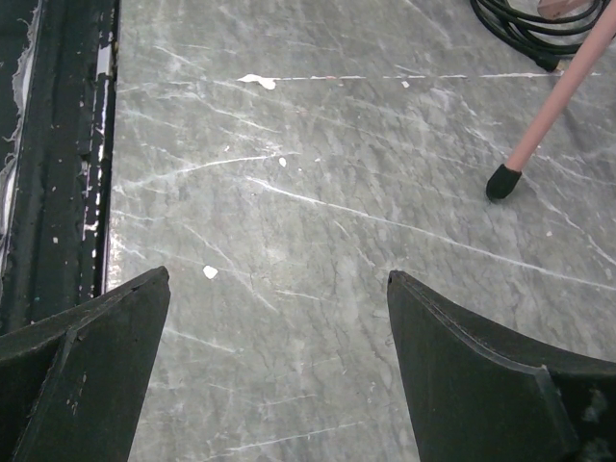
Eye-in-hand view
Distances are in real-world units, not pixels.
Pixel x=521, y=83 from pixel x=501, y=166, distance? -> ~126 millimetres.
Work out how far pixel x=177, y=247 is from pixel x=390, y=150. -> ~191 millimetres.
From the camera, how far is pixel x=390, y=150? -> ~356 millimetres.
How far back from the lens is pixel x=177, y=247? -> ~301 millimetres.
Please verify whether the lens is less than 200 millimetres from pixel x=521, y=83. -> No.
